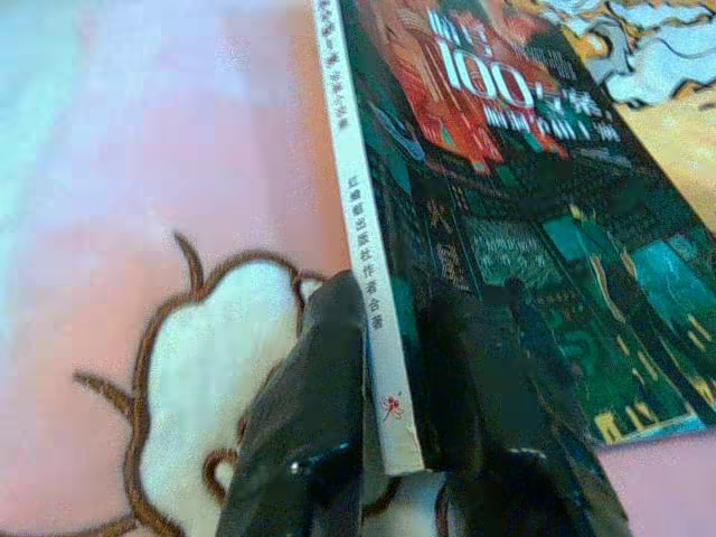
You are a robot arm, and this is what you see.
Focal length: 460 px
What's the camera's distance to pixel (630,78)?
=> 18.5 cm
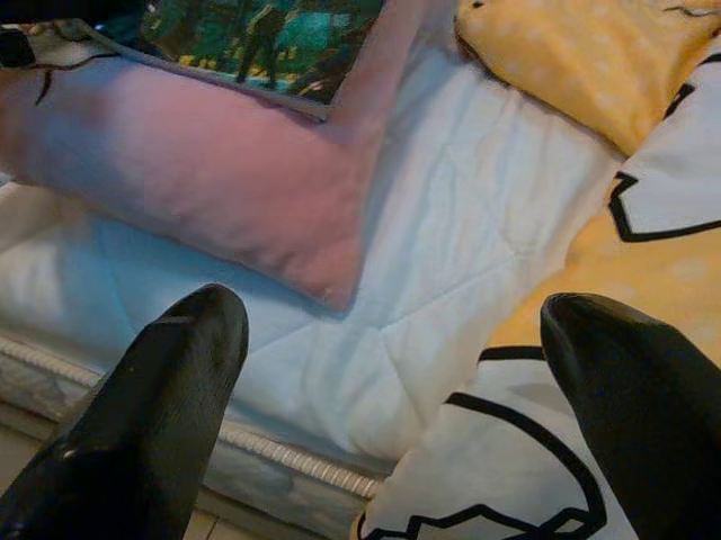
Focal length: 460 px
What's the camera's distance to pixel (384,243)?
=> 26.7 cm
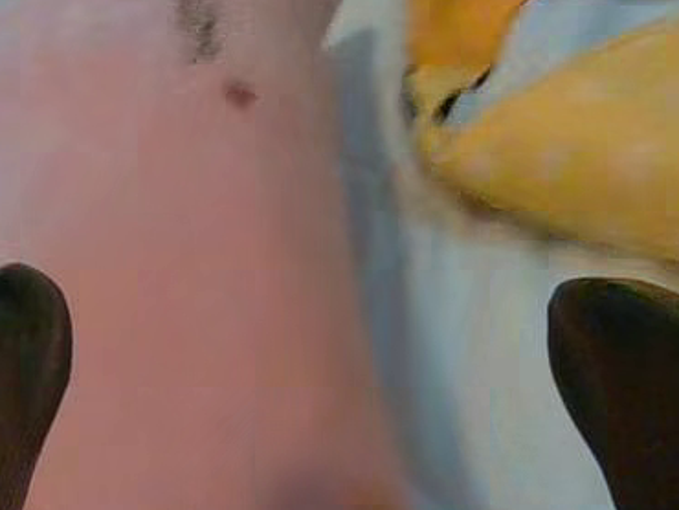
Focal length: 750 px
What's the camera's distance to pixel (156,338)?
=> 17.4 cm
